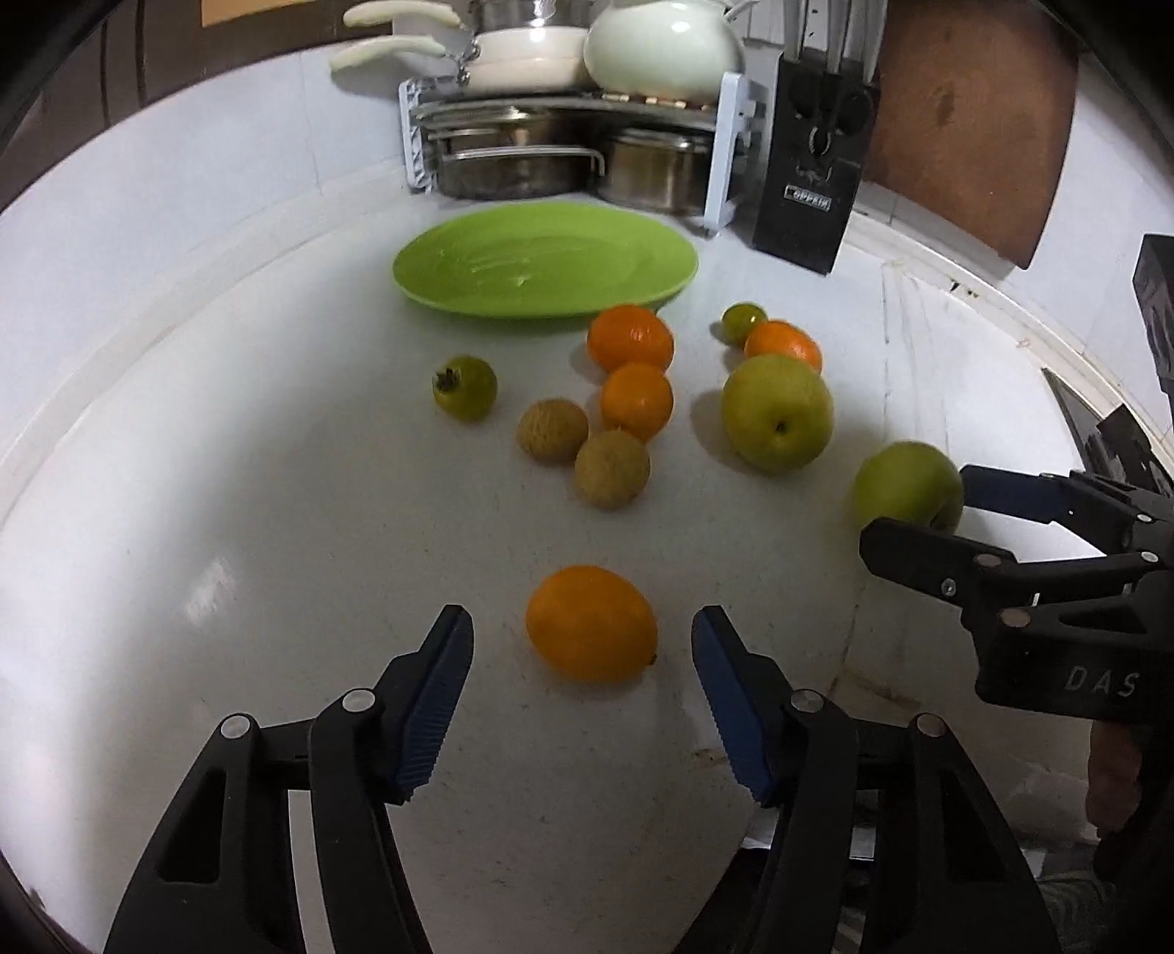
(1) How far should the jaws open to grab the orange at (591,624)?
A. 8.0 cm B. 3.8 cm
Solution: B
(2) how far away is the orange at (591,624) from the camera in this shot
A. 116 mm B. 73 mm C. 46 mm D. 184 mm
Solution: A
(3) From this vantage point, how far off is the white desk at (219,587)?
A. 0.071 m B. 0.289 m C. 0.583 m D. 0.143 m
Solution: D
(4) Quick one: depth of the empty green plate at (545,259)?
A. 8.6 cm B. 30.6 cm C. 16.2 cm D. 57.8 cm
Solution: B
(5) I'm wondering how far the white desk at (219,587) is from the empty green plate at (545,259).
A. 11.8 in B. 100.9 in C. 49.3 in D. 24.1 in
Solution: A
